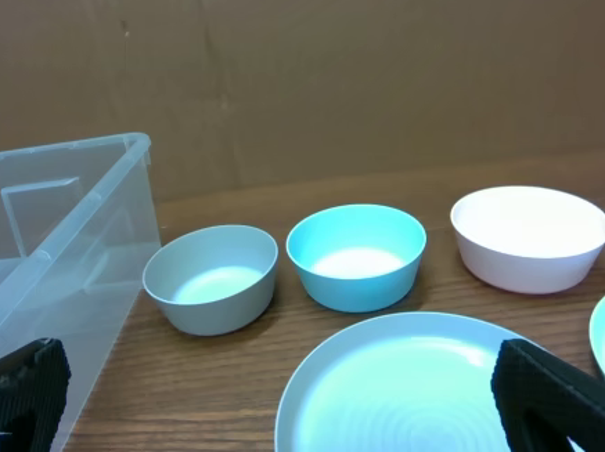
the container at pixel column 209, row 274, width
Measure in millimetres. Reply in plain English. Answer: To fit around the container at pixel column 209, row 274, the fingers should spread 114 mm.
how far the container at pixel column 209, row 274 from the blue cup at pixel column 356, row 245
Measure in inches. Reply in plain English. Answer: The container at pixel column 209, row 274 and the blue cup at pixel column 356, row 245 sit about 6 in from each other.
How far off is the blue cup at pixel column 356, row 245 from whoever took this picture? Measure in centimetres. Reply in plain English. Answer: The z-distance from the camera to the blue cup at pixel column 356, row 245 is 44 cm.
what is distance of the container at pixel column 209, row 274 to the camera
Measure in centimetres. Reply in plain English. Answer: The camera is separated from the container at pixel column 209, row 274 by 44 cm.
